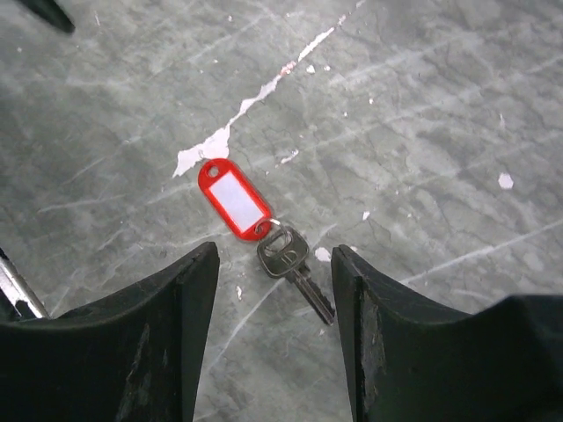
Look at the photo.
The red oblong fob is out of line with the gripper, and to fix that it must be moved in the image to the right.
The vertical direction in the picture that takes the red oblong fob to the small silver key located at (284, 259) is down.
